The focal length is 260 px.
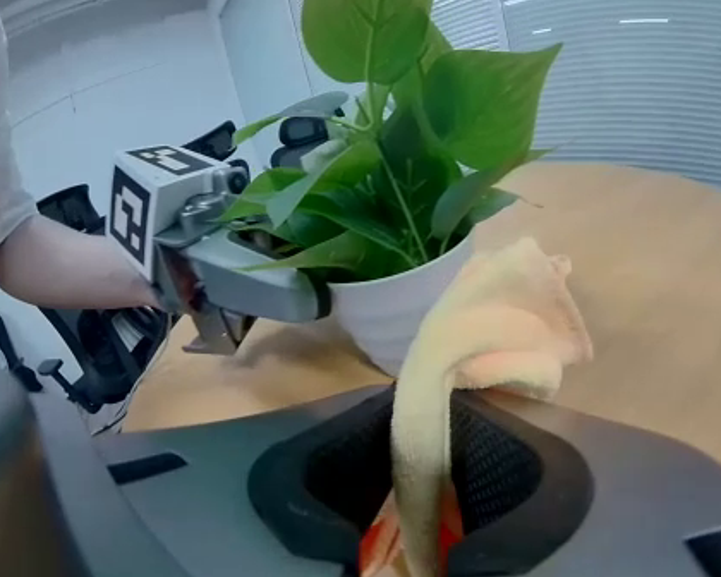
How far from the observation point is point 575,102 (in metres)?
0.458

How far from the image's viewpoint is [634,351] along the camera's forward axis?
0.390 feet

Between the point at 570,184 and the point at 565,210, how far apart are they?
138mm

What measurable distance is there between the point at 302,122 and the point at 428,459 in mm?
1398

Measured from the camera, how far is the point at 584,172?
0.393m

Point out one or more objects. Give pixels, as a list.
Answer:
- yellow cloth (500, 323)
- pot (387, 304)

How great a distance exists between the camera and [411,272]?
131mm

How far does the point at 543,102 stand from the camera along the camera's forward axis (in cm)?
53.1

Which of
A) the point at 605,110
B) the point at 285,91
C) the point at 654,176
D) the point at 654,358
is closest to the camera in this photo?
the point at 654,358

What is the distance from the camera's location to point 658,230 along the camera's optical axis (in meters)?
0.181

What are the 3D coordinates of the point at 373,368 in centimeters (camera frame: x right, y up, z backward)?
(0.9, -6.6, -21.4)

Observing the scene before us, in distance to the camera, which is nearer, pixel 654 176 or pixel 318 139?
pixel 654 176

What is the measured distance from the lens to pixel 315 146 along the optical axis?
1181 millimetres

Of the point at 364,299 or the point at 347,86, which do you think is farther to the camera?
the point at 347,86

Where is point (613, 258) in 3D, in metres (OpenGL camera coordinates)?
(0.260, 0.024, -0.188)

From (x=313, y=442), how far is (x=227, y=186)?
0.595 feet

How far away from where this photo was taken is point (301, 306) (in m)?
0.135

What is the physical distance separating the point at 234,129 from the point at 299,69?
51.6cm
